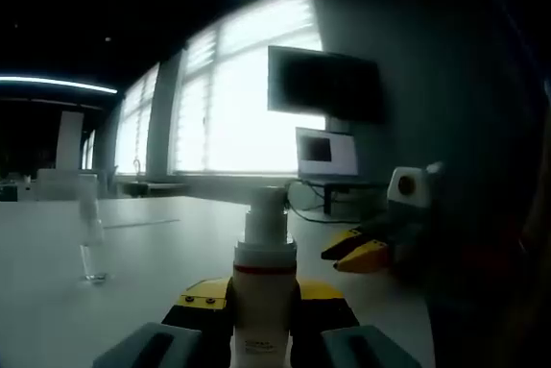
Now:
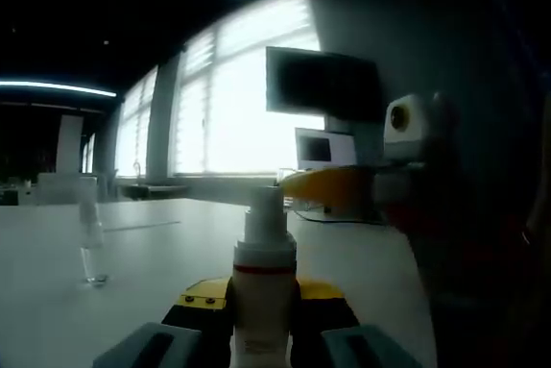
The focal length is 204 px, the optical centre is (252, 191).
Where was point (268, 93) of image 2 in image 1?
[269, 92]
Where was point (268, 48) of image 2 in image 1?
[270, 47]
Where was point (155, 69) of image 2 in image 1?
[156, 67]
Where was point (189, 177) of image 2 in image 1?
[189, 175]
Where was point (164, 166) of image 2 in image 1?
[164, 164]
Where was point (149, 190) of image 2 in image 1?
[148, 188]
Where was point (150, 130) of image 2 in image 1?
[150, 127]
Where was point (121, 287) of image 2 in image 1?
[121, 285]
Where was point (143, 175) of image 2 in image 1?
[143, 172]
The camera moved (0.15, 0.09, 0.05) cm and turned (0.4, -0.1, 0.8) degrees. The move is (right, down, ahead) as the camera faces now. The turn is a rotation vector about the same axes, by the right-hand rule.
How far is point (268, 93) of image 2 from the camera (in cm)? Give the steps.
Match in image 1: (269, 92)
Lens distortion: too large to triangulate
Estimated depth ≈ 84.9 cm
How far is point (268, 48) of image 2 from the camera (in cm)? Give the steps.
Match in image 1: (270, 47)
Lens distortion: too large to triangulate
Estimated depth ≈ 82.3 cm
